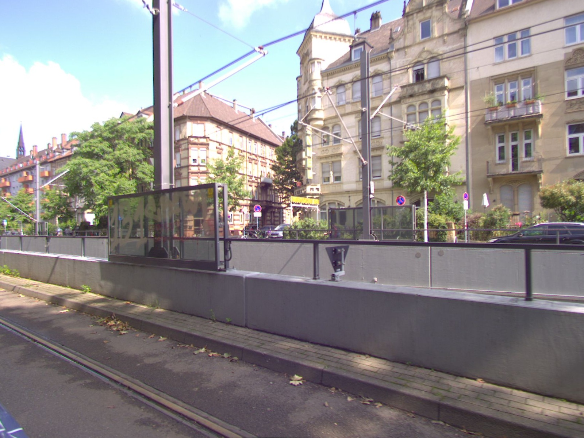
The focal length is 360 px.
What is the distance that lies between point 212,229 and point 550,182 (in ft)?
89.4

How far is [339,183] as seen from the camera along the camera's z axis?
34509 mm

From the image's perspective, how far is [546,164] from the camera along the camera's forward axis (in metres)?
25.2

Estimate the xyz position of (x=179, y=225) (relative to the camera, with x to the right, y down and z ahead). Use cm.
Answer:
(-167, 10, 531)

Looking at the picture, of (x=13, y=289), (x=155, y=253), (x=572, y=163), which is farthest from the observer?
(x=572, y=163)

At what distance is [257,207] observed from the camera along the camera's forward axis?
29.8m

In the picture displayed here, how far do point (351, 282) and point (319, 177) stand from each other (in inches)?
938

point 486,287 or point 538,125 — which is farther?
point 538,125

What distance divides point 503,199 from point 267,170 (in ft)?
139

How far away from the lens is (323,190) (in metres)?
35.3

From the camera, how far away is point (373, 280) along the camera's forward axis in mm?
12066

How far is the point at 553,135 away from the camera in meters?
25.0

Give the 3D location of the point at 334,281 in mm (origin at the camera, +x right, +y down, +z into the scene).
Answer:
(1464, 2119, 12870)

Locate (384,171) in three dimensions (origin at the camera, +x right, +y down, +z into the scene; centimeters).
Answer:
(794, -399, 3168)

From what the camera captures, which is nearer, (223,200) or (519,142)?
(223,200)

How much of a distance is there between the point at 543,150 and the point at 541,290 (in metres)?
20.1

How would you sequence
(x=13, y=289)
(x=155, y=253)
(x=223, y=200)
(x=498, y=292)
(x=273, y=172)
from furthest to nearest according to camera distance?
(x=273, y=172) > (x=498, y=292) > (x=13, y=289) > (x=155, y=253) > (x=223, y=200)

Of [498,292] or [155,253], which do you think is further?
[498,292]

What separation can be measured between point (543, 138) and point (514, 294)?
803 inches

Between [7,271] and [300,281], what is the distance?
9169 millimetres

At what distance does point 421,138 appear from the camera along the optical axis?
1983cm

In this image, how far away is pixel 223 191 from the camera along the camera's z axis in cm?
492

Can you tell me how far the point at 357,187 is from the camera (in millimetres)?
33146
